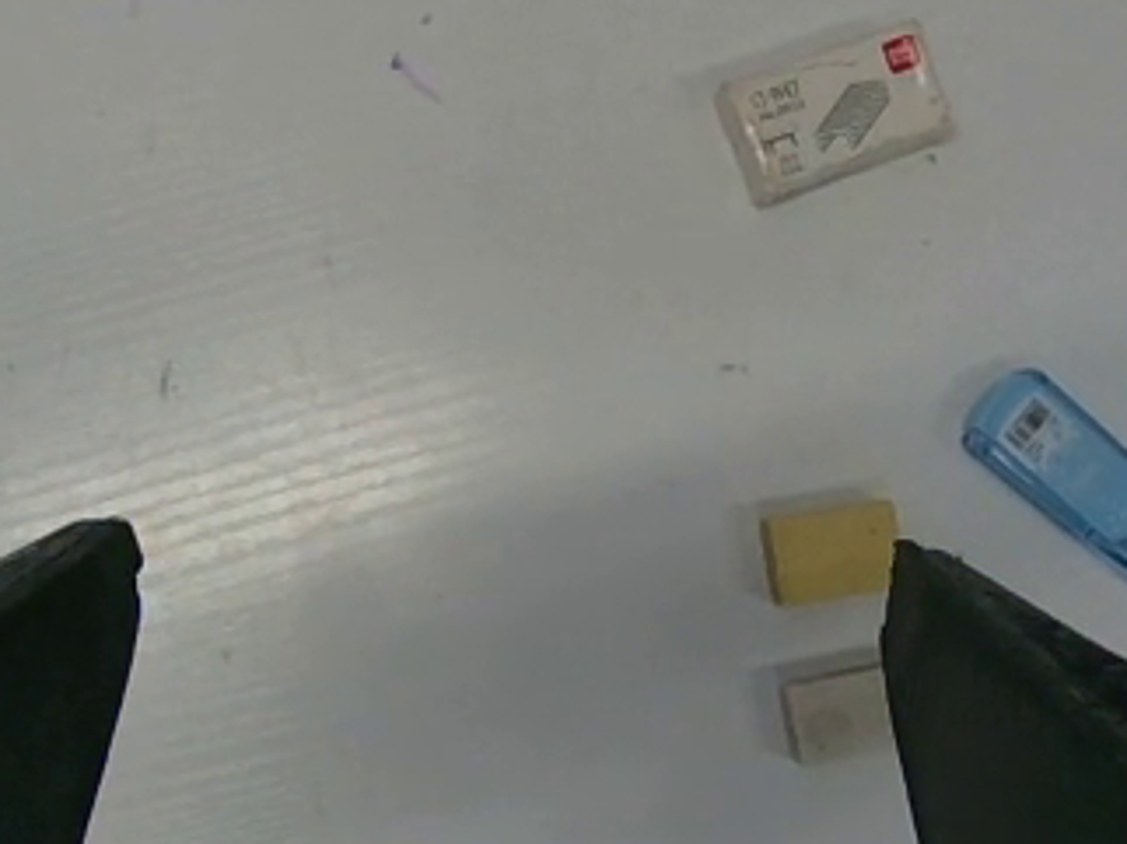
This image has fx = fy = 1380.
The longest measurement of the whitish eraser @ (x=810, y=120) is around 2 inches.
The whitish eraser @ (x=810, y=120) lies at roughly 13 inches from the camera.
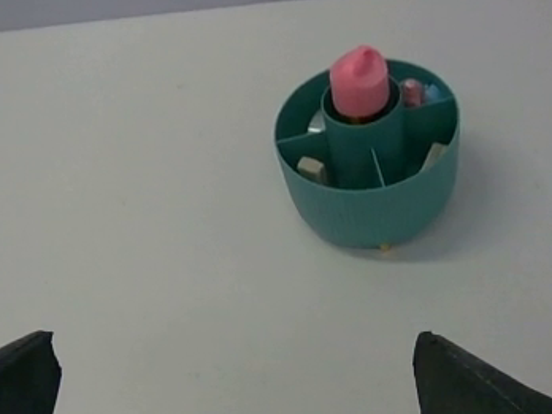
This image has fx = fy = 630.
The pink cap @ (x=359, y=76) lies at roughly 17 inches from the camera.
